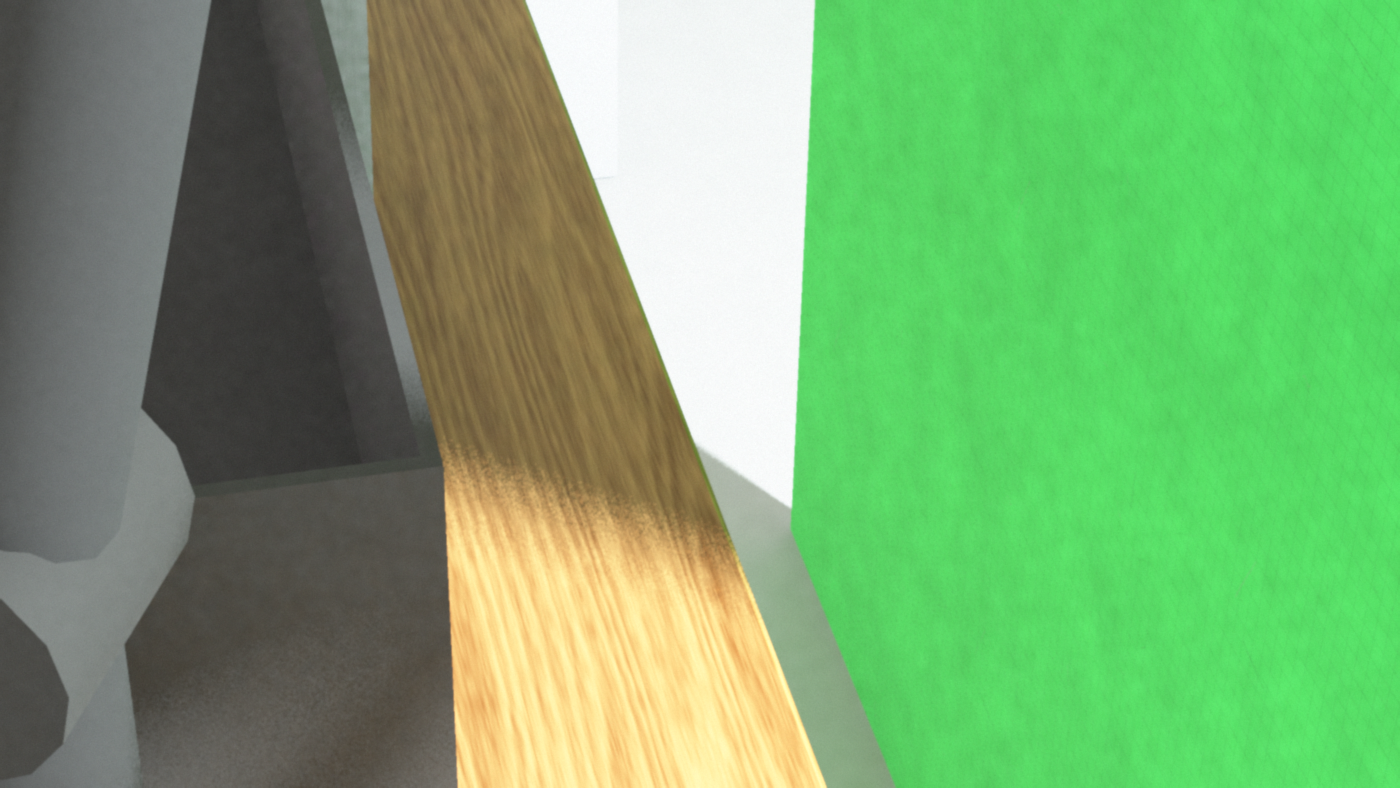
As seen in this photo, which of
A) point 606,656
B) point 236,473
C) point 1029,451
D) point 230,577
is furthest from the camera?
point 1029,451

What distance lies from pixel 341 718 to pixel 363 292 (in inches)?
5.09

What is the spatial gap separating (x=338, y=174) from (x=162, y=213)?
0.989 feet

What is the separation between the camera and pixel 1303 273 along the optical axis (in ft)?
3.97

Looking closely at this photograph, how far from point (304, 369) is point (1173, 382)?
0.54 m

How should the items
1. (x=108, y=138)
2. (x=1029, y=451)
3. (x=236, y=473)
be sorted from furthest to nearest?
(x=1029, y=451)
(x=236, y=473)
(x=108, y=138)

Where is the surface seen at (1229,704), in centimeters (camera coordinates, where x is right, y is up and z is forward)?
(24.2, -14.2, 135.6)

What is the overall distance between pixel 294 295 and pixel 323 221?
0.05 meters

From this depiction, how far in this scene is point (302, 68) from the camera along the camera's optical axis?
95.7cm

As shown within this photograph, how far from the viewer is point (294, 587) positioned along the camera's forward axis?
745 millimetres

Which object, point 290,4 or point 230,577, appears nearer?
point 230,577

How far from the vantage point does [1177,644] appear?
55.66 inches

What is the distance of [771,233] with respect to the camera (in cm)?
251.3

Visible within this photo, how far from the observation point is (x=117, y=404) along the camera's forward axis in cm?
59.5

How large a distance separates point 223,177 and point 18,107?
0.51 m

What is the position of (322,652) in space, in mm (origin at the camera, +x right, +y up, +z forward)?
(-97, -66, 760)

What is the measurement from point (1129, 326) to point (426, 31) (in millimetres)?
435

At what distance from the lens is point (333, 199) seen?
0.90 m

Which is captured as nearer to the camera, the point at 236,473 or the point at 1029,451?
the point at 236,473

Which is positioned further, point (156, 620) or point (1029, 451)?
point (1029, 451)

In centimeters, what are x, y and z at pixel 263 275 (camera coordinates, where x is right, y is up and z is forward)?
(-14.7, 4.0, 100.0)

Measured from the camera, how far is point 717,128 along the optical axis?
2.65m

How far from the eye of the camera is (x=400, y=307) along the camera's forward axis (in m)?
0.79
